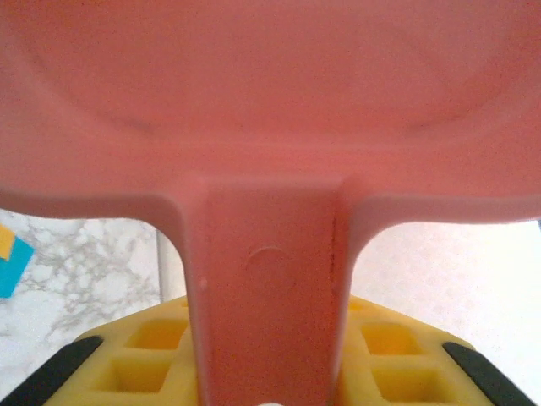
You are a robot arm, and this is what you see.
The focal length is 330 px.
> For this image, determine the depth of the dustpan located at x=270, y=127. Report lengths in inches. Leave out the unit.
3.1
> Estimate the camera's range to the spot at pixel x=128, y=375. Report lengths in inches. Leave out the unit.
2.4
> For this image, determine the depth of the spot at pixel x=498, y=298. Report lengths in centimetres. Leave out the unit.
76.6
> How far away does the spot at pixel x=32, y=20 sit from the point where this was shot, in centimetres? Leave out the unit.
7.3
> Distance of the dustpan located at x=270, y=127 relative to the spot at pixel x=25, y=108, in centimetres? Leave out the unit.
5.4
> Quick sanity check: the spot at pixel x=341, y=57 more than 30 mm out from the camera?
yes
